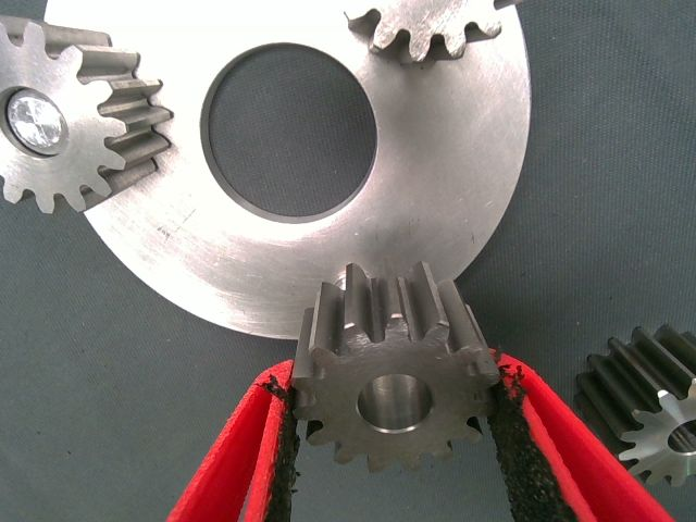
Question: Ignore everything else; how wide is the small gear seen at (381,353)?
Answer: About 39 mm

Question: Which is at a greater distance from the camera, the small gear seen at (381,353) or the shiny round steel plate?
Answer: The shiny round steel plate

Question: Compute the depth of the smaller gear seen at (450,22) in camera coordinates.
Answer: About 83 mm

